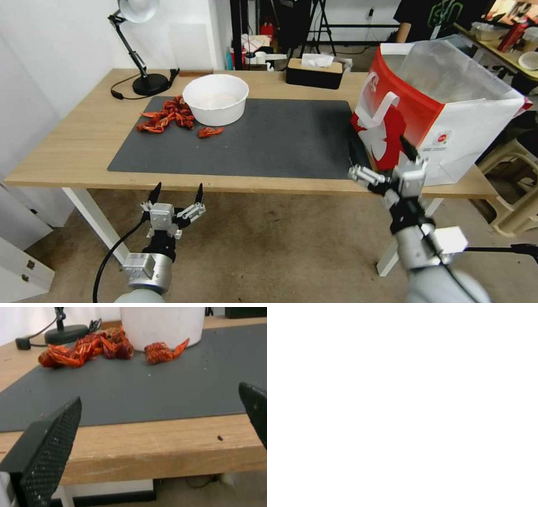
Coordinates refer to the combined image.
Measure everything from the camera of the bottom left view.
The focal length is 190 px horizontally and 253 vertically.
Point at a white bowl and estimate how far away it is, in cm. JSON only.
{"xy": [164, 318], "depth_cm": 36.9}
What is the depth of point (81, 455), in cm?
17.3
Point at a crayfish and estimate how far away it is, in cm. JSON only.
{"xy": [85, 350], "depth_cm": 38.9}
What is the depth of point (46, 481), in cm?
8.0
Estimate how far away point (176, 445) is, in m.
0.17
